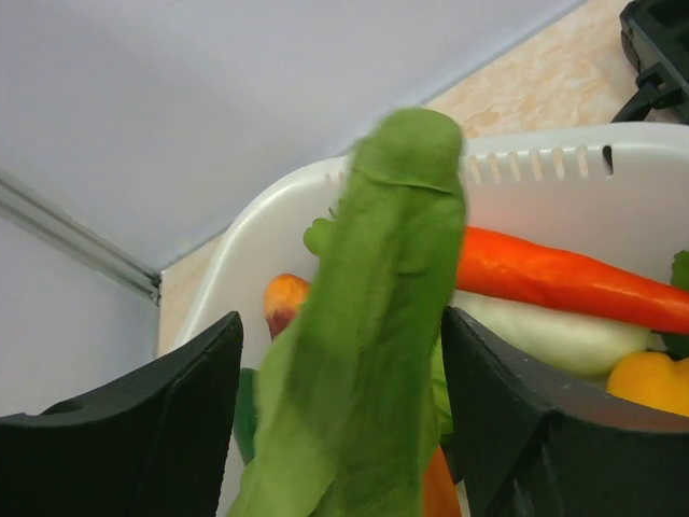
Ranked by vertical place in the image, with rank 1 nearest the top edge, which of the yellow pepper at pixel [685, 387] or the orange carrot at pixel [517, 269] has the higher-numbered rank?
The yellow pepper.
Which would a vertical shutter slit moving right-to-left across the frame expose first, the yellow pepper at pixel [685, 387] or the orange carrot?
The yellow pepper.
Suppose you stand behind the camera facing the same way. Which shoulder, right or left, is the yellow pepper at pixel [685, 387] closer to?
Right.
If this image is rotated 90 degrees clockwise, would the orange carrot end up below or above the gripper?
Below.
